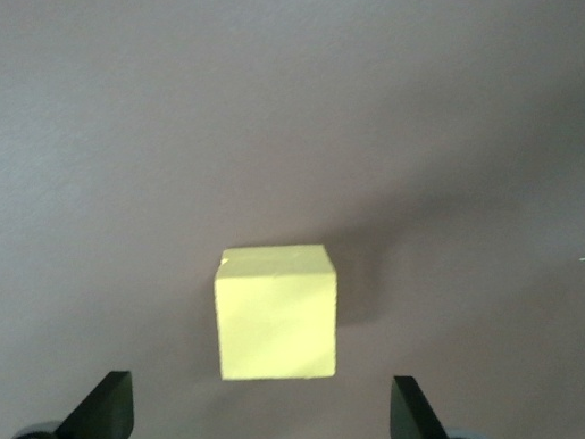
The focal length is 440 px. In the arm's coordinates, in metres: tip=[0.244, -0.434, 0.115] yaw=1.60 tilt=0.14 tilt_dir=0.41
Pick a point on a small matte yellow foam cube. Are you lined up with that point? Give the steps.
Small matte yellow foam cube: pixel (275, 291)
Going straight down, the gripper lands at: (263, 325)
Gap right in the image ~ 0.007 m
Gap up in the image ~ 0.019 m
Image right, in the arm's axes = (cos(yaw), sin(yaw)) = (cos(1.60), sin(1.60)) = (-0.029, 1.000)
Image up, in the arm's axes = (-sin(yaw), cos(yaw)) = (-1.000, -0.029)
Move = gap right * image right + gap up * image up = 0.007 * (-0.029, 1.000) + 0.019 * (-1.000, -0.029) = (-0.019, 0.006) m
New position = tip + move = (0.244, -0.434) + (-0.019, 0.006) = (0.225, -0.428) m
Length of the move = sqrt((-0.019)**2 + 0.006**2) = 0.01992 m
Lined up (within 0.02 m)? 0.01992 < 0.02, so yes
